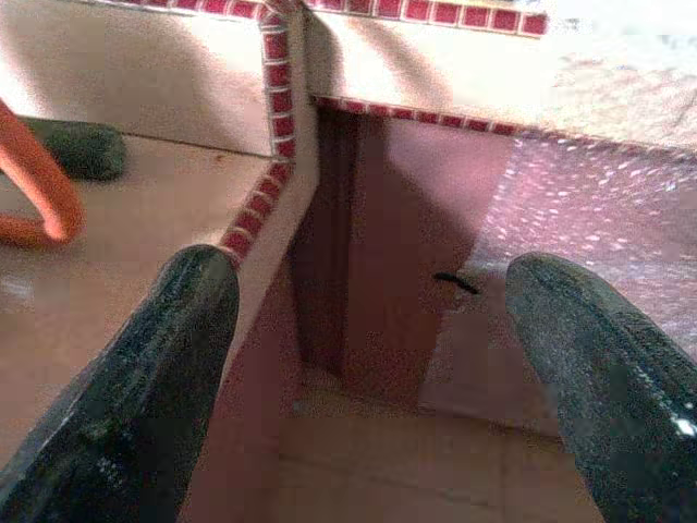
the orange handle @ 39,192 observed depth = 18.8 cm
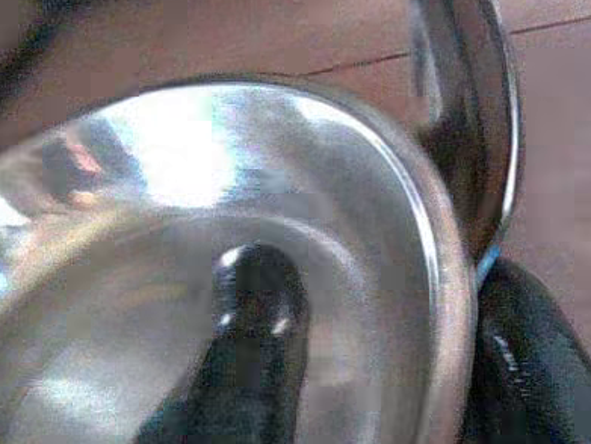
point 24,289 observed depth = 18.4 cm
